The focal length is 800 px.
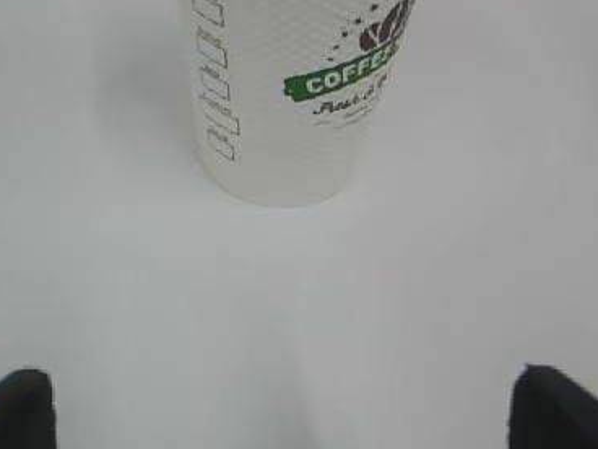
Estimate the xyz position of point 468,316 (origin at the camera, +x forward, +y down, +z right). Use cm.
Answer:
(24.4, 2.8, 5.1)

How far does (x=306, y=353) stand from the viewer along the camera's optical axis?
230mm

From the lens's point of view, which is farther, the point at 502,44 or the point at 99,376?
the point at 502,44

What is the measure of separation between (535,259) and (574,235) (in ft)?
0.064

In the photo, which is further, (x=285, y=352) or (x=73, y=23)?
(x=73, y=23)

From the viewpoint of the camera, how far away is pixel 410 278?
0.828 feet

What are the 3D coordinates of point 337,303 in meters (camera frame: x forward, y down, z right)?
(0.243, 0.024, 0.012)

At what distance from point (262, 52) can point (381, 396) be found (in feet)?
0.326

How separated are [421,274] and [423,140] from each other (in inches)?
2.58

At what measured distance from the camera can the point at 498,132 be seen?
0.306 m

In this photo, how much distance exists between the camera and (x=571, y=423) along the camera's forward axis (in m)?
0.099

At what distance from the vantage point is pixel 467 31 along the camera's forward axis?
351mm

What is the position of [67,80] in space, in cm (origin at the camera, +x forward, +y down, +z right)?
(30.3, -5.5, -8.9)

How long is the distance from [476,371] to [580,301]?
0.151 ft

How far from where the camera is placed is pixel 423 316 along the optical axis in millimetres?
243

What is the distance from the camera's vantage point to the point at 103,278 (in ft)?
0.789

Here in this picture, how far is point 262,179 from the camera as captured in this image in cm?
25.9

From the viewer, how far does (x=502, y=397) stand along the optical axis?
0.225 meters

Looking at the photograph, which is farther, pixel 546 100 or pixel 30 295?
pixel 546 100

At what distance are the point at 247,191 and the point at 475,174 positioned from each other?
0.274 feet

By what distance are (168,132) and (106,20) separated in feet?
0.249
